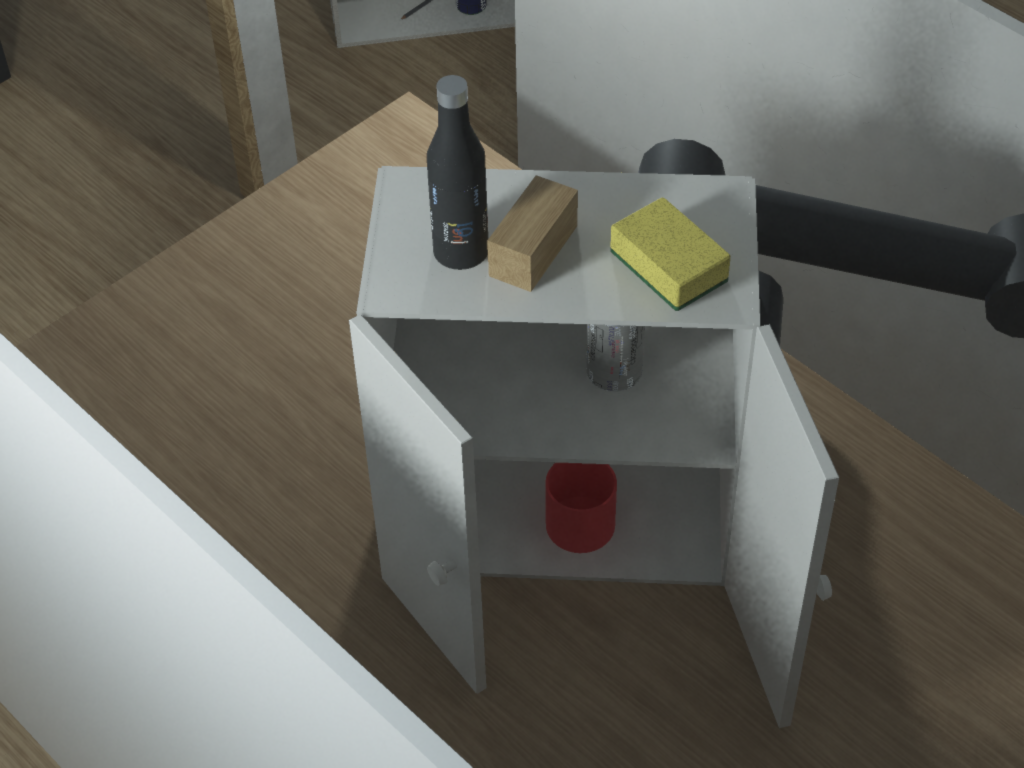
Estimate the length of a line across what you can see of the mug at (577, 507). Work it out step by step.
Real span: about 8.4 cm
Endpoints: (546, 507), (615, 507)
Apparent span = 615 - 546 = 69 px
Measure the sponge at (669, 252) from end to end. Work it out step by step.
Real span: about 12.0 cm
Endpoints: (629, 215), (711, 291)
Apparent span = sqrt((711 - 629)^2 + (291 - 215)^2) = 112 px
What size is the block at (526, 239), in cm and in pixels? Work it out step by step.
Real span: about 12.4 cm
Endpoints: (499, 279), (565, 185)
Apparent span = sqrt((565 - 499)^2 + (279 - 185)^2) = 115 px
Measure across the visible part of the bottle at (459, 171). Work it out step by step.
Real span: about 5.9 cm
Endpoints: (427, 174), (485, 170)
Apparent span = sqrt((485 - 427)^2 + (174 - 170)^2) = 58 px
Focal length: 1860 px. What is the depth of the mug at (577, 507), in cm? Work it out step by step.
Distance from the camera = focal length * real span / apparent span = 1860 * 8.4 / 69 = 226.4 cm
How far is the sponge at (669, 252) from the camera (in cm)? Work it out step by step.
Distance from the camera = focal length * real span / apparent span = 1860 * 12.0 / 112 = 199.3 cm
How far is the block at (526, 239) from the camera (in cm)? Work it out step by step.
Distance from the camera = focal length * real span / apparent span = 1860 * 12.4 / 115 = 200.6 cm
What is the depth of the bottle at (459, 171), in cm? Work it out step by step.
Distance from the camera = focal length * real span / apparent span = 1860 * 5.9 / 58 = 189.2 cm
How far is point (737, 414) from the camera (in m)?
2.106
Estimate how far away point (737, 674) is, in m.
2.212
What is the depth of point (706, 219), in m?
2.019
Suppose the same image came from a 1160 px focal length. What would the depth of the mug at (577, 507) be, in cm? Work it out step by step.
Distance from the camera = focal length * real span / apparent span = 1160 * 8.4 / 69 = 141.2 cm
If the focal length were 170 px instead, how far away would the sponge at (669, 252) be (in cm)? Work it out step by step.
Distance from the camera = focal length * real span / apparent span = 170 * 12.0 / 112 = 18.2 cm
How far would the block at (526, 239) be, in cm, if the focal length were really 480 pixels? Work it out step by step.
Distance from the camera = focal length * real span / apparent span = 480 * 12.4 / 115 = 51.8 cm
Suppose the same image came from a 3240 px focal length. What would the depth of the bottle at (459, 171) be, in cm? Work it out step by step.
Distance from the camera = focal length * real span / apparent span = 3240 * 5.9 / 58 = 329.6 cm
